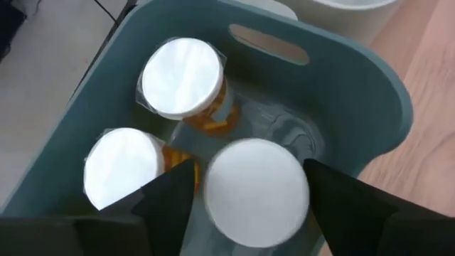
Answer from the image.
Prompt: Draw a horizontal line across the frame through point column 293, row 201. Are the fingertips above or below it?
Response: Above.

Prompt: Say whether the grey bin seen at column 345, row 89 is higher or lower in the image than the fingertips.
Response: Higher.

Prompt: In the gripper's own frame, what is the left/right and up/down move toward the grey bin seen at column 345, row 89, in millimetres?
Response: 45 millimetres right / 36 millimetres up.

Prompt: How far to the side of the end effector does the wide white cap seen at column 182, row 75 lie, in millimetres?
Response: 34 millimetres left.

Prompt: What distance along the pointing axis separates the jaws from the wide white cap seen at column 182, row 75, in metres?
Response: Approximately 0.024 metres.

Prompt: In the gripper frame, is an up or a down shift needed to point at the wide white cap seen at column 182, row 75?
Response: Up.

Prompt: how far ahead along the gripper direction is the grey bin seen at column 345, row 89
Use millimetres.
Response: Approximately 13 millimetres.

